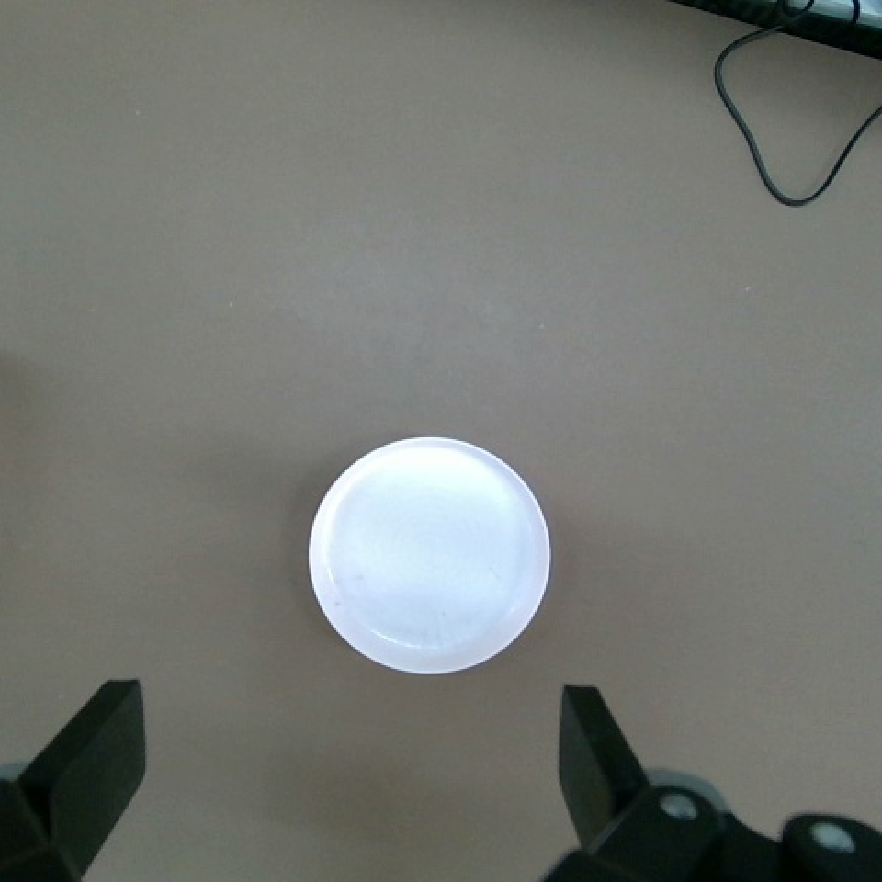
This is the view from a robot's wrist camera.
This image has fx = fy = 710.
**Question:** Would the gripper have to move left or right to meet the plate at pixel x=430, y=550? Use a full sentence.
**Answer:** Measured against the claw, the plate at pixel x=430, y=550 lies right.

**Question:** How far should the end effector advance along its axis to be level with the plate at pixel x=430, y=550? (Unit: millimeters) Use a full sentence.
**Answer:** Looking down the gripper's axis, the fingertips are behind the plate at pixel x=430, y=550 by 384 mm.

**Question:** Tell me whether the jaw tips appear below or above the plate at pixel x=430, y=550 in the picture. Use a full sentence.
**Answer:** The jaw tips appear below the plate at pixel x=430, y=550 in the picture.

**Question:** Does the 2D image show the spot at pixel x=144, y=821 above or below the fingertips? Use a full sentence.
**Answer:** The spot at pixel x=144, y=821 appears below the fingertips in the 2D image.

